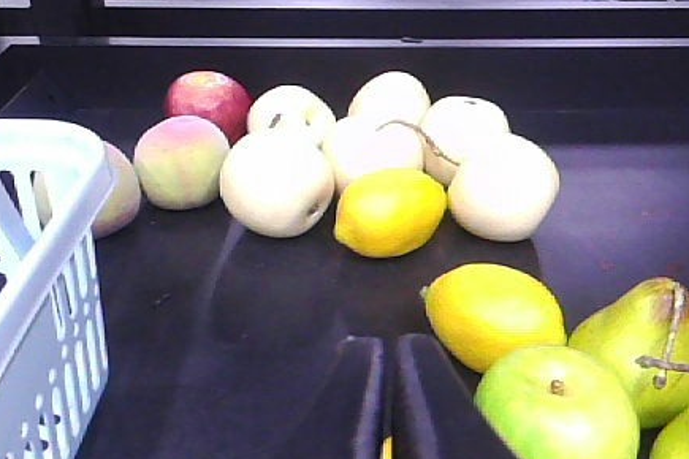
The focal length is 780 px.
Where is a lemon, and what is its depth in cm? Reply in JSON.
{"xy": [488, 311], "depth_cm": 45.2}
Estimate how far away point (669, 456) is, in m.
0.376
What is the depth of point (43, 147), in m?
0.421
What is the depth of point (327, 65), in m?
0.795
